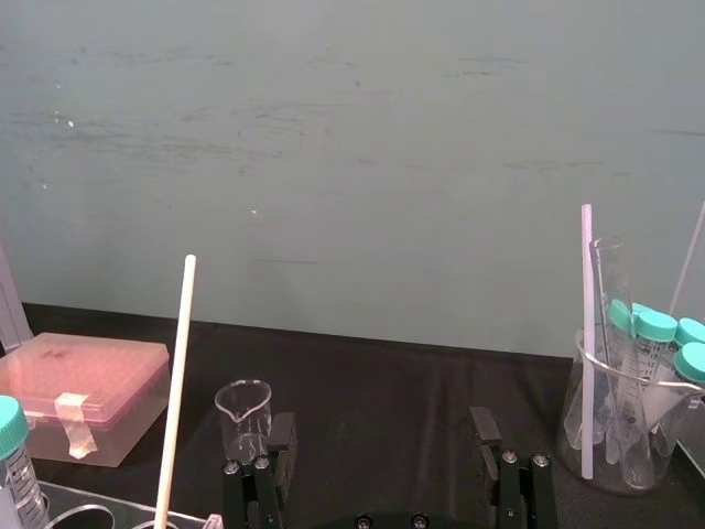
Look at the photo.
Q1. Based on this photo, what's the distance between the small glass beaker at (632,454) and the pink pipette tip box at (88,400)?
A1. 36.7cm

